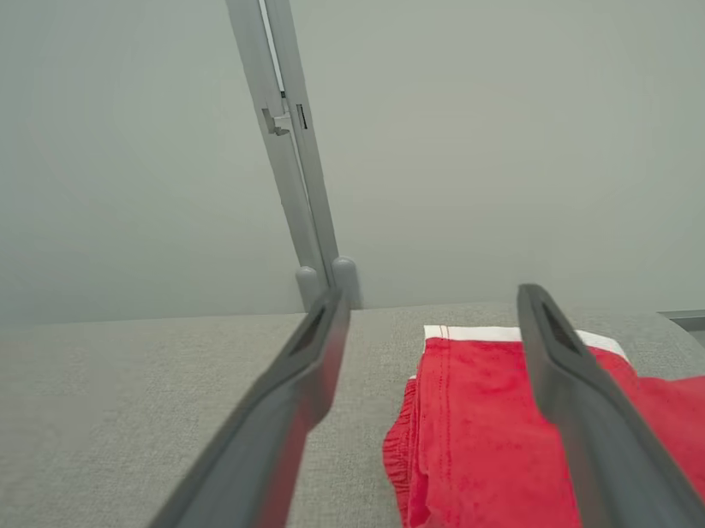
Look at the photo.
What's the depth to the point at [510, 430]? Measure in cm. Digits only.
22.6
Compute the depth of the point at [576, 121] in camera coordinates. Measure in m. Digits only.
0.536
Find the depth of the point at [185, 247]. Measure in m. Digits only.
0.741
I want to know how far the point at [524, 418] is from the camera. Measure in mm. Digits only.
233
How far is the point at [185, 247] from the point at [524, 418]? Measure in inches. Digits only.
25.2
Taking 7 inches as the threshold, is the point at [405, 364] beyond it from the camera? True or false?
True.
